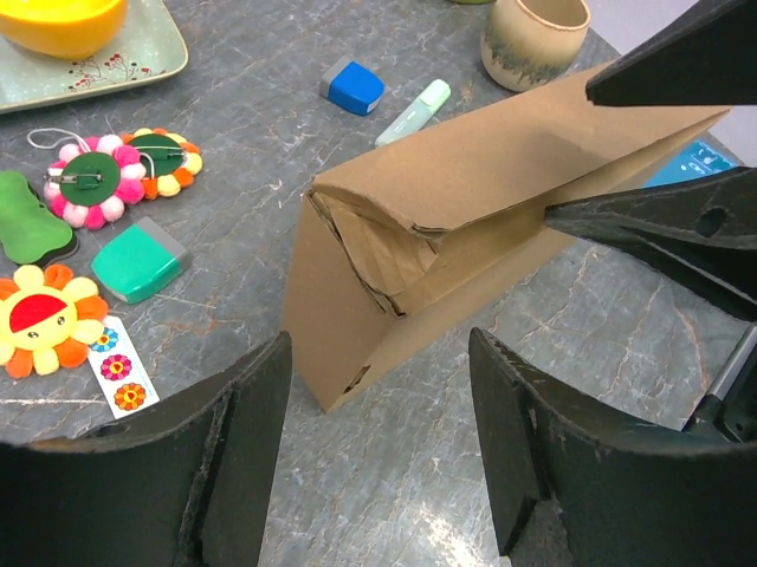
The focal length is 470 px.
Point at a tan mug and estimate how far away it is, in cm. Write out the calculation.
Location: (532, 38)
Edges: (481, 46), (581, 46)
Size in the image = 581 − 481 = 100 px
Actual size ≈ 9.8 cm
Distance from the camera = focal length × actual size / size in the image = 470 × 9.8 / 100 = 46.1 cm
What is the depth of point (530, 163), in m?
0.181
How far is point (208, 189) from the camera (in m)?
0.368
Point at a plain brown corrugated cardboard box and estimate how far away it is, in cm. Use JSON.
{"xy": [419, 229], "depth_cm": 14.9}
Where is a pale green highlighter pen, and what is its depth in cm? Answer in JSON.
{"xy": [434, 95], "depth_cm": 45.8}
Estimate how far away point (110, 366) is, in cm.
29.2
